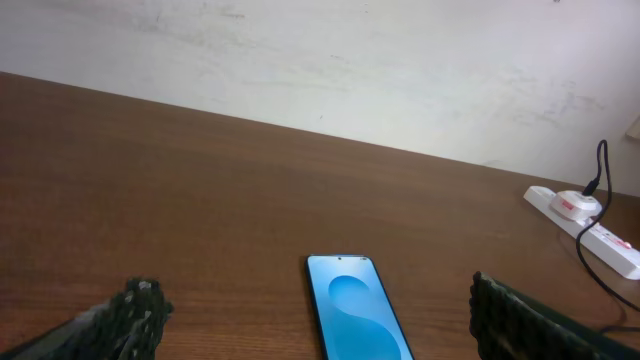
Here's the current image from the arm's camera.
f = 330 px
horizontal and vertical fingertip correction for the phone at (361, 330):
Right 36 millimetres and down 167 millimetres.
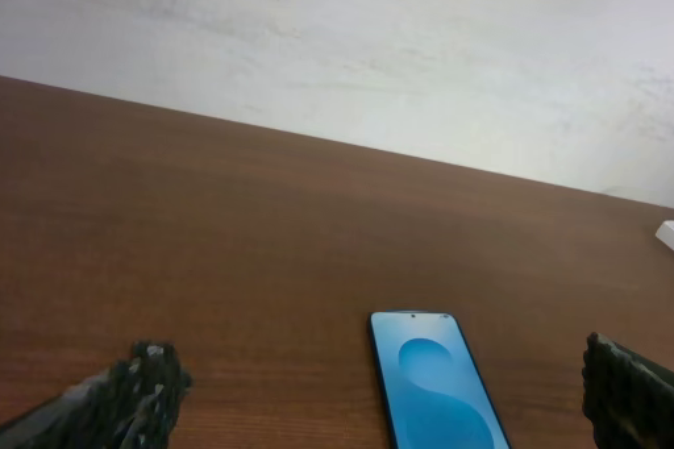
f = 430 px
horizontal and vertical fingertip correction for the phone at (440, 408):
Right 36 millimetres and down 167 millimetres.
